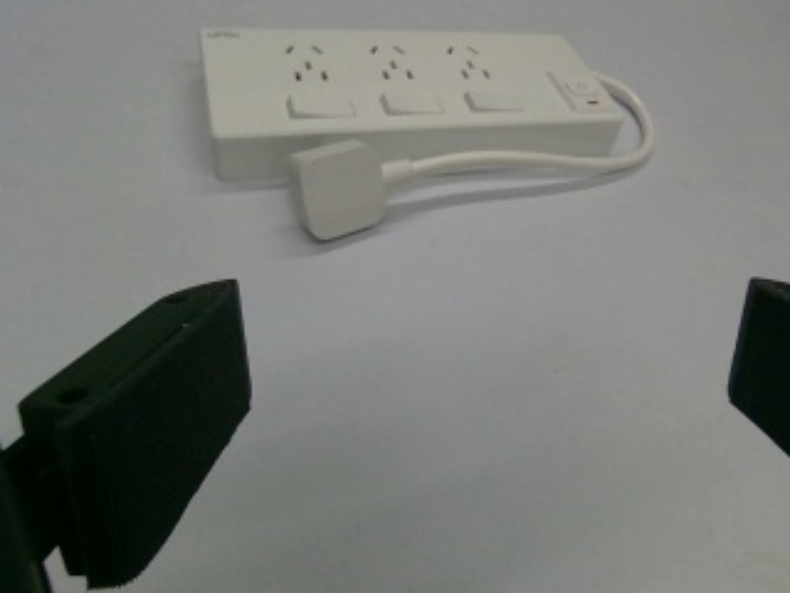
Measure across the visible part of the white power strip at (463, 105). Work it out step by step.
Real span ~ 20.5 cm
Endpoints: (211, 105), (613, 105)
Apparent span = 613 - 211 = 402 px
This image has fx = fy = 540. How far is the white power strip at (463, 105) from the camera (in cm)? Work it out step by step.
Distance from the camera = focal length * real span / apparent span = 540 * 20.5 / 402 = 27.5 cm
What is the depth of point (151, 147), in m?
0.247
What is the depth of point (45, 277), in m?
0.197
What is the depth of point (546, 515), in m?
0.181
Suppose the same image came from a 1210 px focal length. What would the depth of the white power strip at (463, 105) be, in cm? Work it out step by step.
Distance from the camera = focal length * real span / apparent span = 1210 * 20.5 / 402 = 61.7 cm
